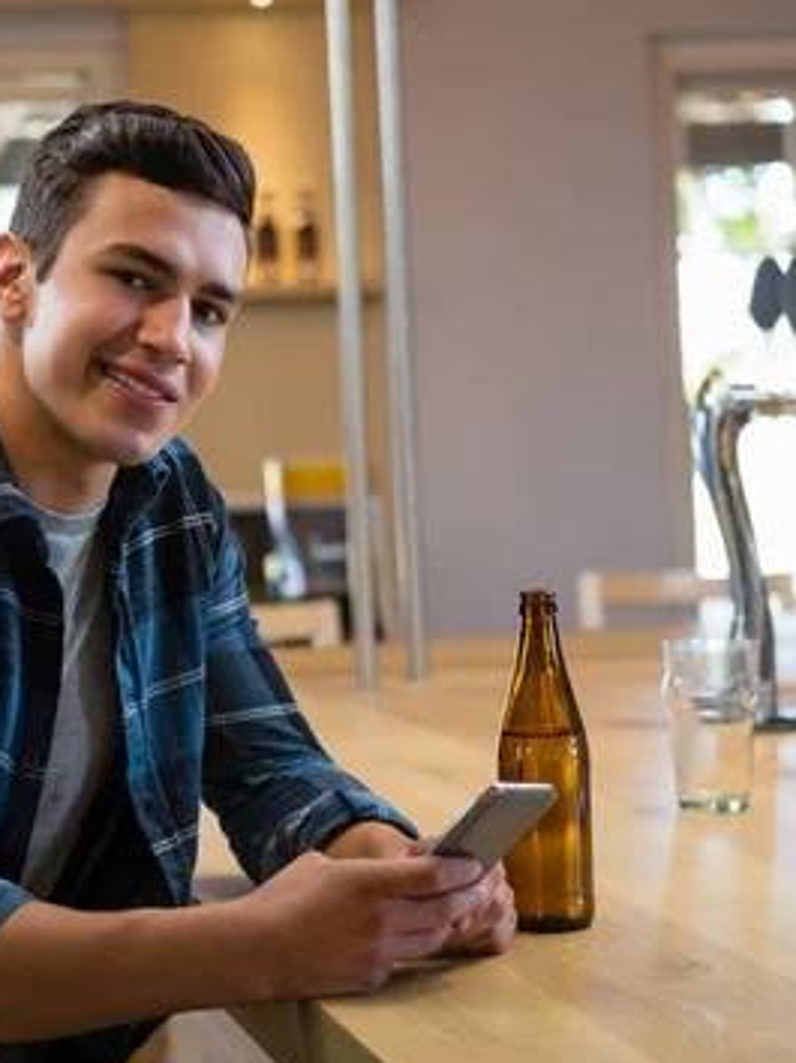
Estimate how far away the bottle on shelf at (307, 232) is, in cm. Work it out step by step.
Endpoints: (308, 190), (307, 285)
Actual span ~ 22.5 cm
Span in pixels = sqrt((308 - 307)**2 + (285 - 190)**2) = 95 px
Focal length ~ 2260 px
Distance from the camera = focal length * actual span / span in pixels = 2260 * 22.5 / 95 = 535.3 cm
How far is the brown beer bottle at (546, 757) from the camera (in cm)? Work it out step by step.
Endpoints: (535, 588), (550, 933)
Actual span ~ 20.2 cm
Span in pixels = sqrt((550 - 535)**2 + (933 - 588)**2) = 345 px
Distance from the camera = focal length * actual span / span in pixels = 2260 * 20.2 / 345 = 132.3 cm
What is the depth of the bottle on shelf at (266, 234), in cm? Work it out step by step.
Endpoints: (267, 193), (267, 287)
Actual span ~ 22.4 cm
Span in pixels = 287 - 193 = 94 px
Distance from the camera = focal length * actual span / span in pixels = 2260 * 22.4 / 94 = 538.6 cm
